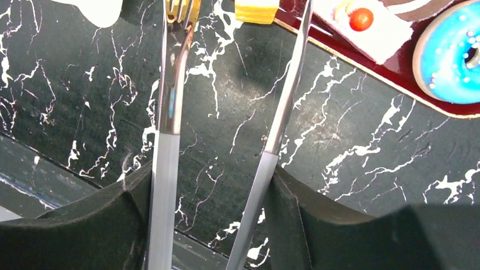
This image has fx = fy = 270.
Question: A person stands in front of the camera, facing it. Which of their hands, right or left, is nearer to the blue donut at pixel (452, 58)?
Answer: left

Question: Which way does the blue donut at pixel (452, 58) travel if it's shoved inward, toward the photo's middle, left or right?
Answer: left

